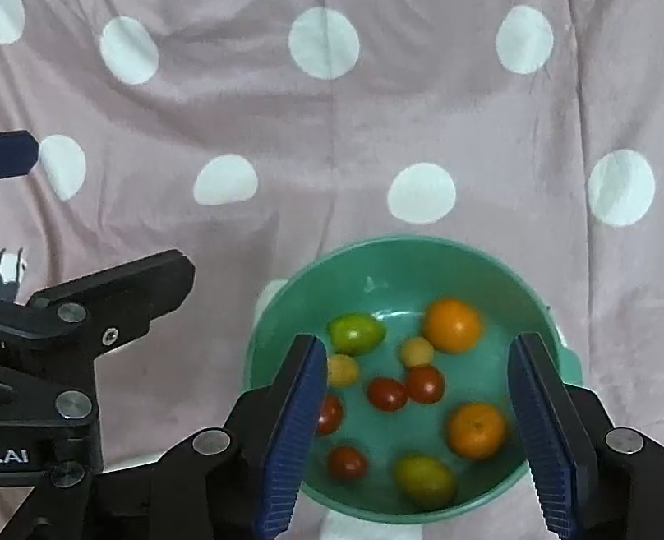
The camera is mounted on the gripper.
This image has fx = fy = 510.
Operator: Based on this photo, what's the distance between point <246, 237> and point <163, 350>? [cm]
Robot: 13.2 centimeters.
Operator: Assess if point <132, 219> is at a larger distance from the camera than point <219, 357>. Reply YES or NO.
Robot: YES.
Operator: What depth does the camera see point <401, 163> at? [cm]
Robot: 50.4 centimeters.
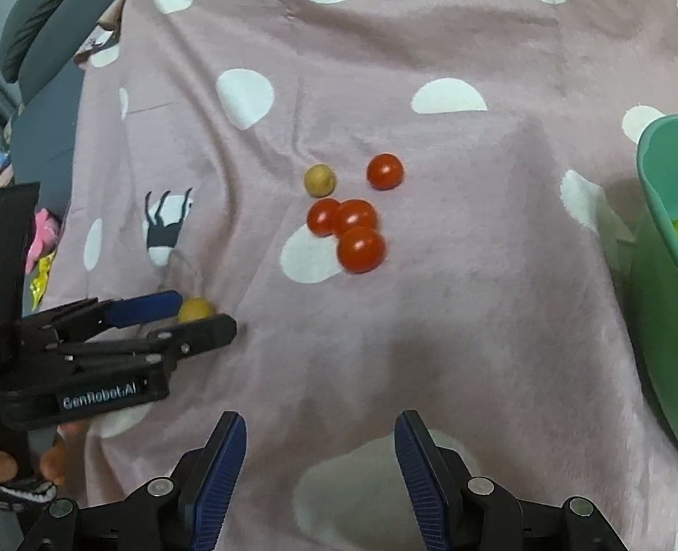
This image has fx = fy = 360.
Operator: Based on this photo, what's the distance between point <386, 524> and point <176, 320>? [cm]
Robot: 21.0 centimeters.
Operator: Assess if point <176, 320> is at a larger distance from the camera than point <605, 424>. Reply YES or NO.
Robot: YES.
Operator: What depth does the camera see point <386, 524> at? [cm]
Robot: 9.6 centimeters.
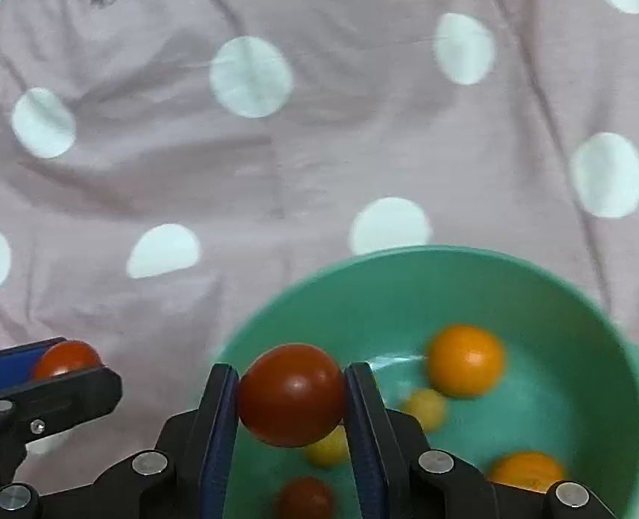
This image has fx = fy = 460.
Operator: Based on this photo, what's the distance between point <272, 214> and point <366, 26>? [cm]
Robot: 18.7 centimeters.
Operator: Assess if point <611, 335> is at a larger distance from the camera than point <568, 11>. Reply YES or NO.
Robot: NO.
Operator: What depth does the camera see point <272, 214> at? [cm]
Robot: 41.1 centimeters.
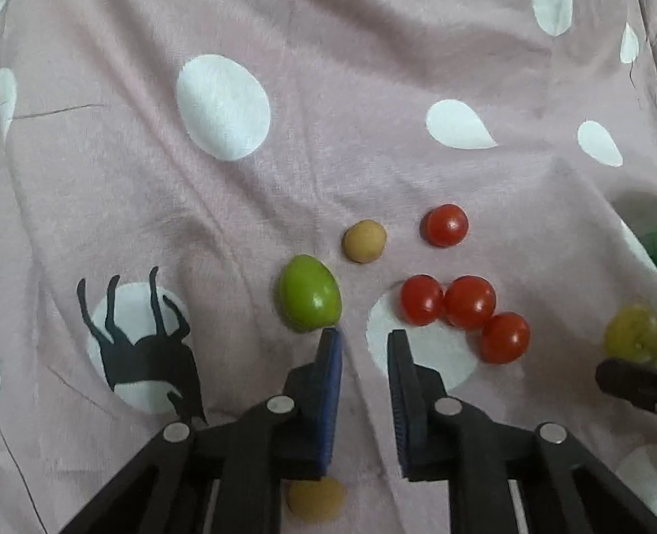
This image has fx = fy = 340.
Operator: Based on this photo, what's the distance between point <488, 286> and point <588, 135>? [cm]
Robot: 28.9 centimeters.
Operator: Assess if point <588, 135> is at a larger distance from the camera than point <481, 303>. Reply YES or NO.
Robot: YES.
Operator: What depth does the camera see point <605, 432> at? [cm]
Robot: 13.5 centimeters.
